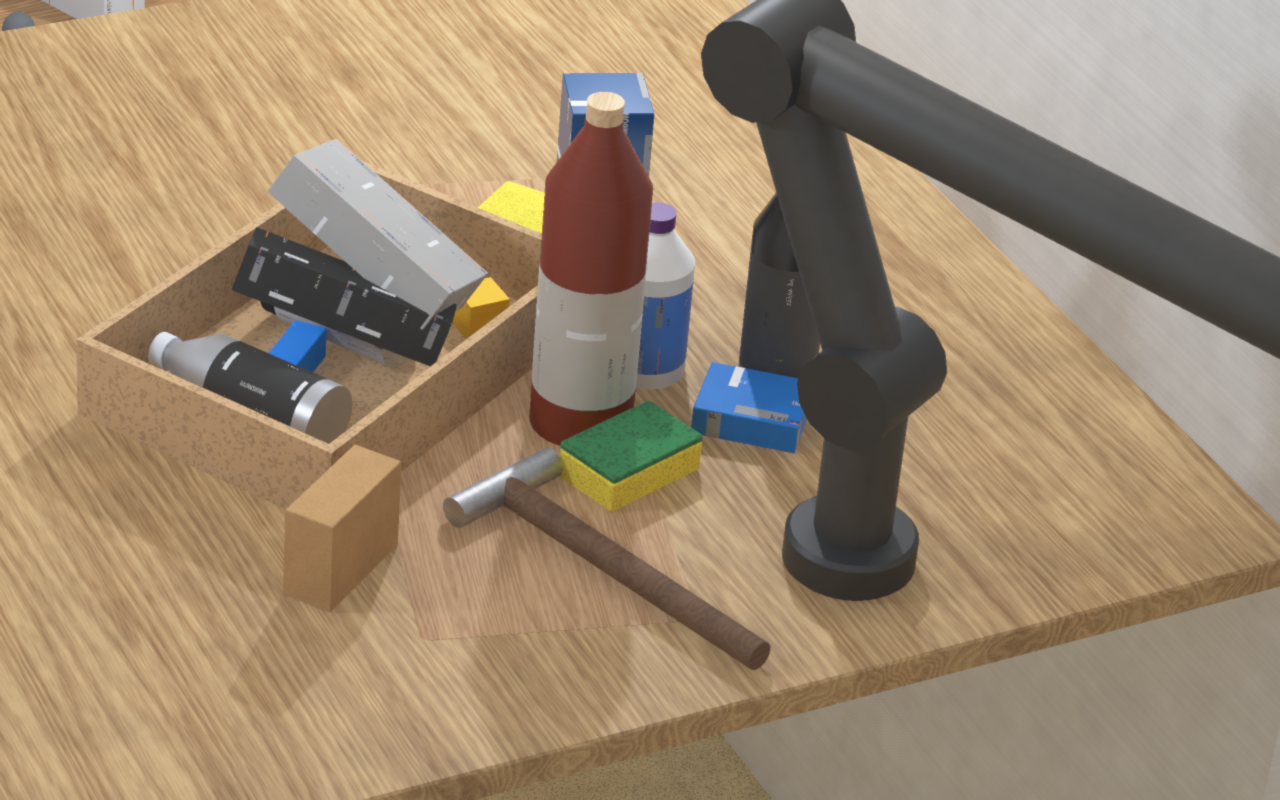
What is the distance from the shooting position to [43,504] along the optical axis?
2.975 metres

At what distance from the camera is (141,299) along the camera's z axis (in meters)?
3.095

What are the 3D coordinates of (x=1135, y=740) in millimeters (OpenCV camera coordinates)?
(451, 310, 3360)

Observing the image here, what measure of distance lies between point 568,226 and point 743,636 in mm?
370

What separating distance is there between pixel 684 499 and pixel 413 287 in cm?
28.7

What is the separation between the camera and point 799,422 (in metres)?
3.102

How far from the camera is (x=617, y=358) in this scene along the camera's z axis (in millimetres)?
3049

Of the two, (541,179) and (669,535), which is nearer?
(669,535)

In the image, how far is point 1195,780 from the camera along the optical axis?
3280mm

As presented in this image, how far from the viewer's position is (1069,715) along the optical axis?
3461 millimetres

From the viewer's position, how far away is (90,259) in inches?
129.08

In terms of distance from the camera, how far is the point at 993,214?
3402 mm

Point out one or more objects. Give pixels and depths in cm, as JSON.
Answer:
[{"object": "bottle", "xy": [257, 382], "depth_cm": 302.8}]

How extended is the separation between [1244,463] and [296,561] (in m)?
0.813

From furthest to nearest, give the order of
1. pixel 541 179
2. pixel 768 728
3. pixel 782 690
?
1. pixel 768 728
2. pixel 541 179
3. pixel 782 690

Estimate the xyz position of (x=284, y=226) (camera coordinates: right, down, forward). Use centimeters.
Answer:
(-31.2, -15.2, 324.2)

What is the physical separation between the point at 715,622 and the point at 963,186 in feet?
1.353

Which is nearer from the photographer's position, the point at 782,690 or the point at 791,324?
the point at 782,690
